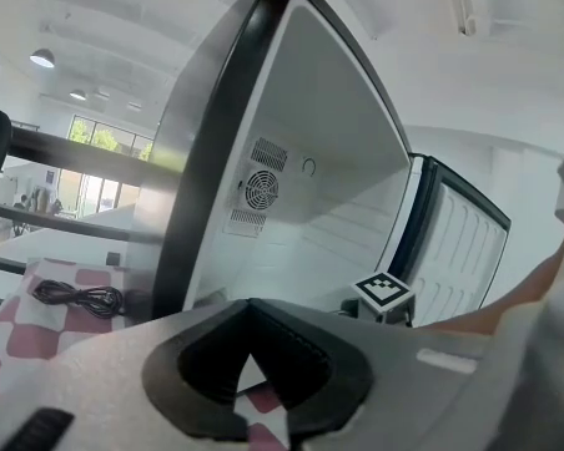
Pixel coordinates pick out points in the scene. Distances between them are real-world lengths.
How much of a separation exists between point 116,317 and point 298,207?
1.543 ft

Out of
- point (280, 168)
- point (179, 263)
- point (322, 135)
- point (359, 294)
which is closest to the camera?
point (179, 263)

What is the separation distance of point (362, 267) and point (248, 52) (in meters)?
0.417

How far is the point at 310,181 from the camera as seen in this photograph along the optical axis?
1.563ft

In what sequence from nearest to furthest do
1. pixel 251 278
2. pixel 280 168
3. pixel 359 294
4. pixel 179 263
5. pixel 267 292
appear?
pixel 179 263 → pixel 359 294 → pixel 280 168 → pixel 251 278 → pixel 267 292

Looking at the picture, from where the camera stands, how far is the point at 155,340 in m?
0.058

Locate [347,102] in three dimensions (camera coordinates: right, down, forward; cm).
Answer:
(9.1, -15.6, 21.7)

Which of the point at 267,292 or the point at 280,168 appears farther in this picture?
the point at 267,292

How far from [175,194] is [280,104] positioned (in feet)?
0.792

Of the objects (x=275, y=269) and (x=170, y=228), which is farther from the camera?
(x=275, y=269)

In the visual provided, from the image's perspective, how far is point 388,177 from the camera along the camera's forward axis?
382 mm

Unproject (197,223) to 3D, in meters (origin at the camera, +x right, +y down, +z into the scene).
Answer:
(-0.048, -0.001, 0.100)

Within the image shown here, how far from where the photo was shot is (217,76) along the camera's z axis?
3.16 inches

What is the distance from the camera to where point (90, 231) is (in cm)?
38.1

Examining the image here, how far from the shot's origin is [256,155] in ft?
1.139

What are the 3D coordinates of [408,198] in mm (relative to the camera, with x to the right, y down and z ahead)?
(259, -50, 360)

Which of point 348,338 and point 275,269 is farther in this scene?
point 275,269

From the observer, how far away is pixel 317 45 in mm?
133

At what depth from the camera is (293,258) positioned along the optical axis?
0.527 meters

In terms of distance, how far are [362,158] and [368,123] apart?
14.4cm

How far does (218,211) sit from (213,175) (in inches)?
0.87

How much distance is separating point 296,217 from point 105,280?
1.626 feet

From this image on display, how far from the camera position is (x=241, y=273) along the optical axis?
1.402 ft
